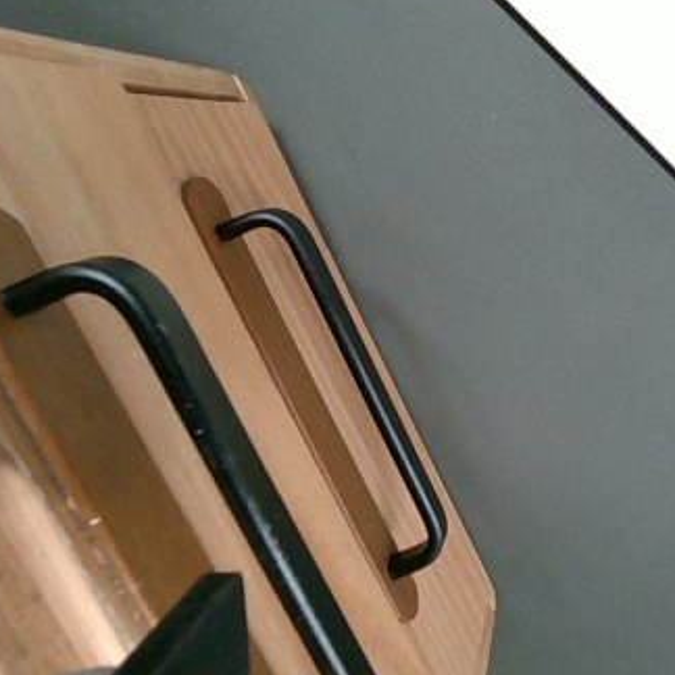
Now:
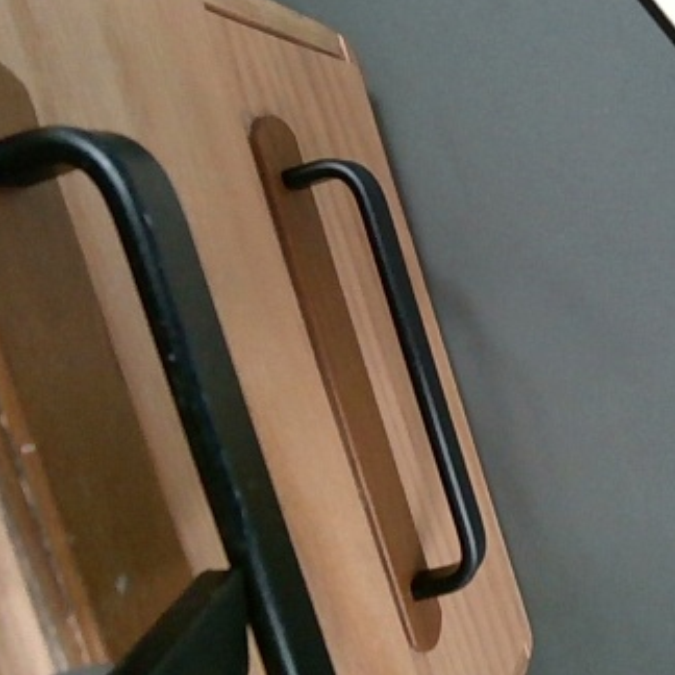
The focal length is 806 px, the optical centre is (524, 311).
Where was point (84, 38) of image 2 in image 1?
[45, 159]
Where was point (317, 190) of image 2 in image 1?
[248, 237]
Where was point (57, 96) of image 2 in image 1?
[40, 220]
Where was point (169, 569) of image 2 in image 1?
hidden
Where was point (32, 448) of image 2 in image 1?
[98, 520]
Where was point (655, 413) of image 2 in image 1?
[574, 379]
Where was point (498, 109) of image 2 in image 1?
[395, 127]
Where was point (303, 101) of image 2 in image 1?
[219, 152]
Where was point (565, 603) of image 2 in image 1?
[519, 556]
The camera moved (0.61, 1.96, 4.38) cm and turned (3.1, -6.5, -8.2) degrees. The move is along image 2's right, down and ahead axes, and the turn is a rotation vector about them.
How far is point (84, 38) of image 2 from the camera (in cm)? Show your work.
Match in image 1: (45, 159)
Lens distortion: small
With the camera's turn undone = (45, 159) rotated by (-3.1, 6.5, 8.2) degrees = (186, 155)
Parallax in y = 155 - 38 = 117 px
Pixels from centre = 155 - 311 = -156 px
Depth = (focal length × move down - pixels from centre × move ahead) / parallax = (806 × 1.96 - (-156) × 4.38) / 117 = (1579.76 - (-683.28)) / 117 = 2263.04 / 117 = 19.3 cm
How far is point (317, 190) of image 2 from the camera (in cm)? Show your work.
Match in image 1: (248, 237)
Lens distortion: small
With the camera's turn undone = (248, 237) rotated by (-3.1, 6.5, 8.2) degrees = (357, 251)
Parallax in y = 251 - 190 = 61 px
Pixels from centre = 251 - 311 = -60 px
Depth = (focal length × move down - pixels from centre × move ahead) / parallax = (806 × 1.96 - (-60) × 4.38) / 61 = (1579.76 - (-262.8)) / 61 = 1842.56 / 61 = 30.2 cm
